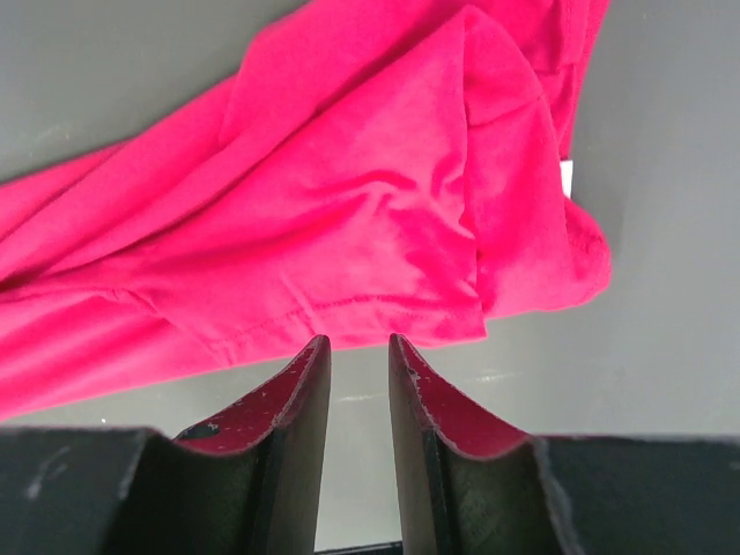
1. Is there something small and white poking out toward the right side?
Yes, a small white patch shows at the right edge of the pink-red cloth.
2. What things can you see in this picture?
Pink-red garment, grey surface, two gripper fingers
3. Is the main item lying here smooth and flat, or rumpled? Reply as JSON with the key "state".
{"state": "rumpled"}
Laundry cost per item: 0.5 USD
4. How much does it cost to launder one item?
0.5 USD
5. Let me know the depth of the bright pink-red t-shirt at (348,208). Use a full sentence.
The distance from the camera to the bright pink-red t-shirt at (348,208) comes out to 21.2 centimeters.
